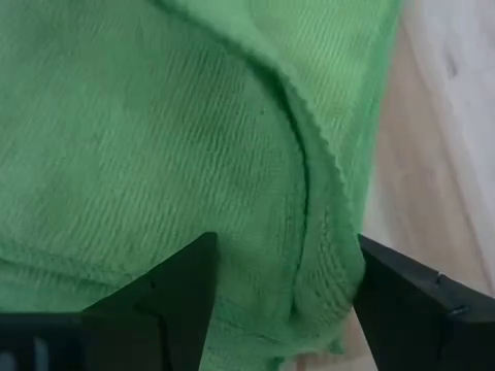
**Question:** For alignment with the green towel @ [138, 124], would you move the gripper left or right? Tell me briefly.
**Answer:** Left, I think.

**Question:** What's the along-axis gap between the gripper tips and the green towel @ [138, 124]? Tell me briefly.
**Answer:** That'd be 1.8 cm.

**Question:** Compute the up-down displacement of the green towel @ [138, 124] from the gripper's pointing axis in the gripper's frame. Tell me briefly.
**Answer:** 3.6 cm up in the tool frame.

